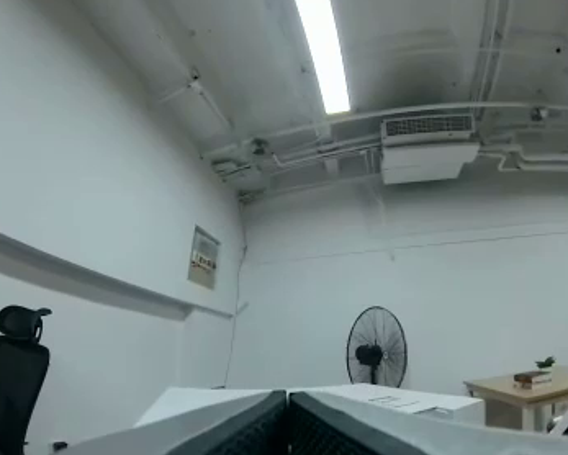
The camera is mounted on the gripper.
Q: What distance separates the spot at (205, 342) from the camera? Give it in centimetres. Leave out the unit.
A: 217.4
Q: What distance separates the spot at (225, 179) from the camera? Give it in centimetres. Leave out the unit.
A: 295.0
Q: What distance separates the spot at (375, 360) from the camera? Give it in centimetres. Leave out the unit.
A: 174.9
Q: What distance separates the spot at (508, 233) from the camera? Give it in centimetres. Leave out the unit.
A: 219.7
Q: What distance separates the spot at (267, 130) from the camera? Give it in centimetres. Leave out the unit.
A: 263.7
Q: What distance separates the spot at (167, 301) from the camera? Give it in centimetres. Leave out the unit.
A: 195.4
